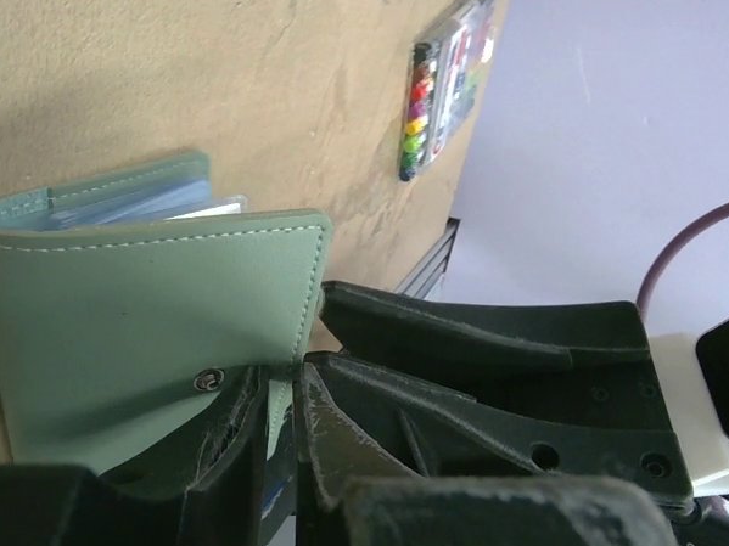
side shift to align with the card holder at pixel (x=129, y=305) ... 0.032 metres to the left
